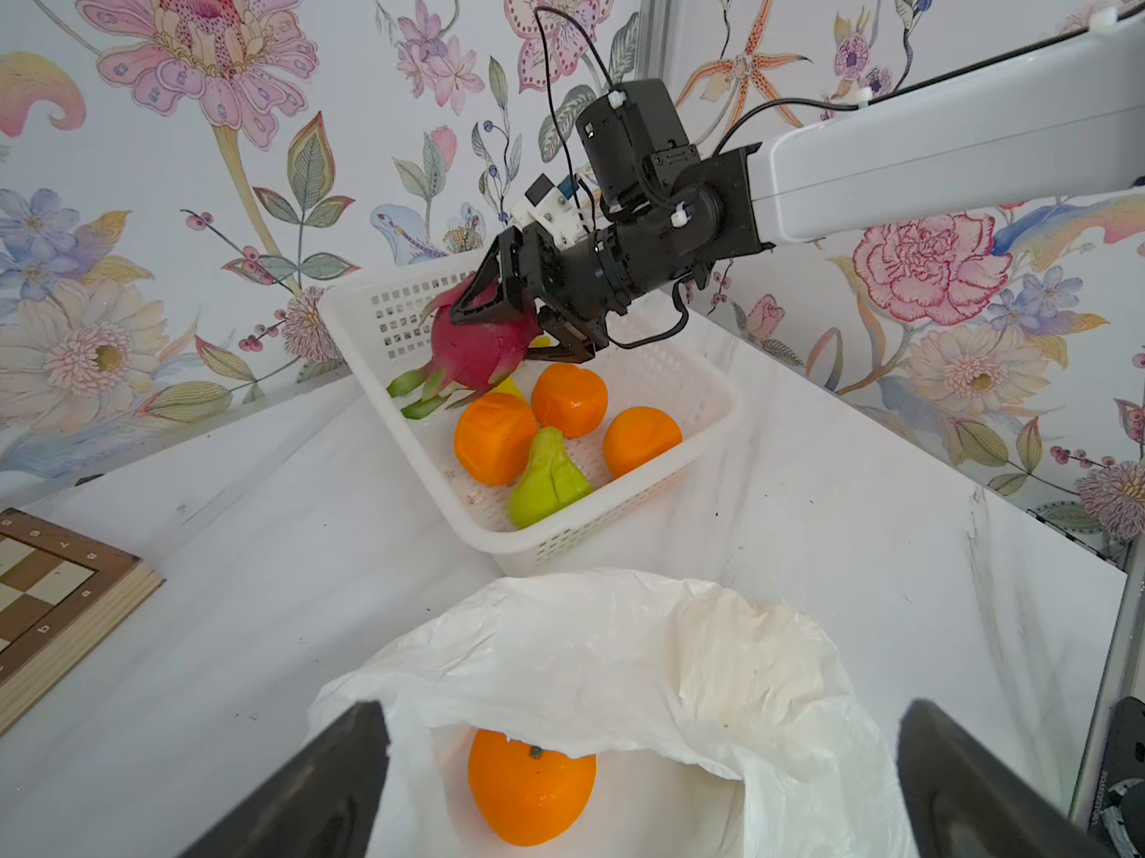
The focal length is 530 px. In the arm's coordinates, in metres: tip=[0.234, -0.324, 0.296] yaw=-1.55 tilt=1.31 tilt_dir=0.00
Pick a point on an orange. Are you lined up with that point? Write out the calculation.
Orange: pixel (533, 787)
Going straight down, the gripper lands: below the image
Offset right in the image ~ -0.034 m
Offset up in the image ~ 0.063 m
Image right, in the arm's axes = (cos(yaw), sin(yaw)) = (cos(-1.55), sin(-1.55)) = (0.021, -1.000)
Image up, in the arm's axes = (-sin(yaw), cos(yaw)) = (1.000, 0.021)
Move = offset right * image right + offset up * image up = -0.034 * (0.021, -1.000) + 0.063 * (1.000, 0.021) = (0.062, 0.035) m
Goal = tip + move = (0.234, -0.324) + (0.062, 0.035) = (0.296, -0.289) m
Distance to move = sqrt(0.062**2 + 0.035**2) = 0.071 m
Lined up (within 0.02 m)? 0.071 >= 0.02, so no
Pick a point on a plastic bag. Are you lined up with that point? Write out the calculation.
Plastic bag: pixel (600, 659)
Going straight down, the gripper lands: below the image
Offset right in the image ~ -0.002 m
Offset up in the image ~ 0.100 m
Image right, in the arm's axes = (cos(yaw), sin(yaw)) = (cos(-1.55), sin(-1.55)) = (0.021, -1.000)
Image up, in the arm's axes = (-sin(yaw), cos(yaw)) = (1.000, 0.021)
Move = offset right * image right + offset up * image up = -0.002 * (0.021, -1.000) + 0.100 * (1.000, 0.021) = (0.100, 0.004) m
Goal = tip + move = (0.234, -0.324) + (0.100, 0.004) = (0.334, -0.320) m
Distance to move = sqrt(0.100**2 + 0.004**2) = 0.100 m
Lined up (within 0.02 m)? 0.100 >= 0.02, so no
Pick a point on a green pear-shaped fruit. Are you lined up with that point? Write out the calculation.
Green pear-shaped fruit: pixel (553, 483)
Going straight down, the gripper lands: below the image
Offset right in the image ~ -0.045 m
Offset up in the image ~ 0.251 m
Image right, in the arm's axes = (cos(yaw), sin(yaw)) = (cos(-1.55), sin(-1.55)) = (0.021, -1.000)
Image up, in the arm's axes = (-sin(yaw), cos(yaw)) = (1.000, 0.021)
Move = offset right * image right + offset up * image up = -0.045 * (0.021, -1.000) + 0.251 * (1.000, 0.021) = (0.250, 0.050) m
Goal = tip + move = (0.234, -0.324) + (0.250, 0.050) = (0.484, -0.274) m
Distance to move = sqrt(0.250**2 + 0.050**2) = 0.255 m
Lined up (within 0.02 m)? 0.255 >= 0.02, so no
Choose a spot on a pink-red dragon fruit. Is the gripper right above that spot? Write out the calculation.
Pink-red dragon fruit: pixel (475, 353)
Going straight down, the gripper lands: below the image
Offset right in the image ~ -0.122 m
Offset up in the image ~ 0.343 m
Image right, in the arm's axes = (cos(yaw), sin(yaw)) = (cos(-1.55), sin(-1.55)) = (0.021, -1.000)
Image up, in the arm's axes = (-sin(yaw), cos(yaw)) = (1.000, 0.021)
Move = offset right * image right + offset up * image up = -0.122 * (0.021, -1.000) + 0.343 * (1.000, 0.021) = (0.340, 0.129) m
Goal = tip + move = (0.234, -0.324) + (0.340, 0.129) = (0.574, -0.195) m
Distance to move = sqrt(0.340**2 + 0.129**2) = 0.364 m
Lined up (within 0.02 m)? 0.364 >= 0.02, so no
